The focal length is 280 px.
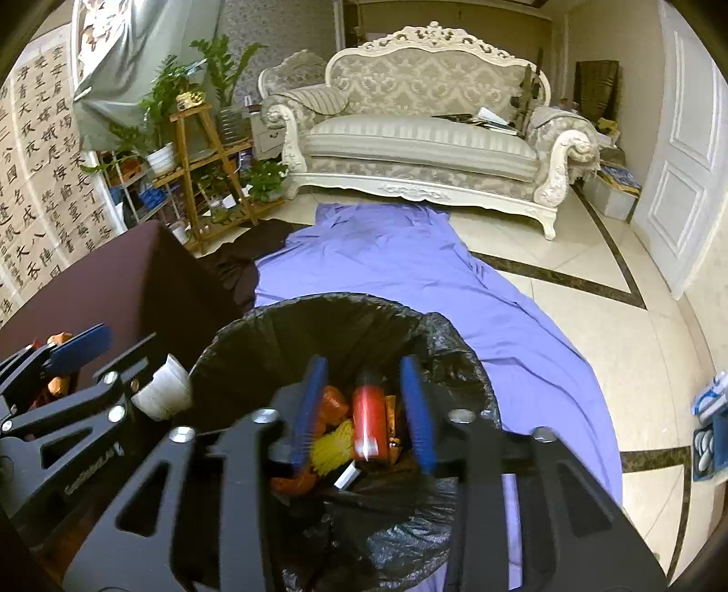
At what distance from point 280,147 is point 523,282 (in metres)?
2.486

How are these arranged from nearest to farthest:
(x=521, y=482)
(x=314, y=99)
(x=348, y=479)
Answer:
1. (x=521, y=482)
2. (x=348, y=479)
3. (x=314, y=99)

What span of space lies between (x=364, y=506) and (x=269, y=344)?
186 mm

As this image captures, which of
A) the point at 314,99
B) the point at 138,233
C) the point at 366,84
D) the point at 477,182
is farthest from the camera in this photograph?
the point at 366,84

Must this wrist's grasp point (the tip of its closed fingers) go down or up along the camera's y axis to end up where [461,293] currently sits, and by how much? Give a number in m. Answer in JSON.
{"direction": "up", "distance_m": 0.043}

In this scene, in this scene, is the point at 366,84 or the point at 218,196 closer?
the point at 218,196

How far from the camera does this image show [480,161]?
3.779 ft

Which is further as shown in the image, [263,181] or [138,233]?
[263,181]

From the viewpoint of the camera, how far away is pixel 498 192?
124.8cm

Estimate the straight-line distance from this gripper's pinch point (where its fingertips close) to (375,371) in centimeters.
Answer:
18.3

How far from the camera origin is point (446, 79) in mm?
1389

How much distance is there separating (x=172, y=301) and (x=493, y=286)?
106.9cm

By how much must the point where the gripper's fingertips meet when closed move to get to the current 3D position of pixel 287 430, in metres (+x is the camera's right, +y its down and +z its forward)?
(-0.024, 0.003, -0.056)

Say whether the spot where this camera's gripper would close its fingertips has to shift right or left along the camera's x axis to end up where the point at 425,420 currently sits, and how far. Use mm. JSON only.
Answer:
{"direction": "right", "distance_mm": 17}

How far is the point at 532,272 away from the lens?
43.59 inches

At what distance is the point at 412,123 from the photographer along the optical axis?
123.3cm

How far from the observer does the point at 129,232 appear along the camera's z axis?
11.94 inches

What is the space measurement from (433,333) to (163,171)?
55.99 inches

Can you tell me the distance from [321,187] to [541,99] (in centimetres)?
160.0

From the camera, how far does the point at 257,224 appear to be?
1.468m

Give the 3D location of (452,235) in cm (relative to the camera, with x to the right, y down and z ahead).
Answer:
(42.1, -28.6, 128.4)

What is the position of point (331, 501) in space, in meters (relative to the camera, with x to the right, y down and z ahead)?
(-0.036, 0.220, 0.239)

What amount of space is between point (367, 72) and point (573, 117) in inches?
54.64

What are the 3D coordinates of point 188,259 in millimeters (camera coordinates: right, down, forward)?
(-260, -52, 351)

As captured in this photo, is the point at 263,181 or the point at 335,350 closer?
the point at 335,350

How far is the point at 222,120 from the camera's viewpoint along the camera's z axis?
1.067 m

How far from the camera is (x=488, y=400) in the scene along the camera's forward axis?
0.190 meters
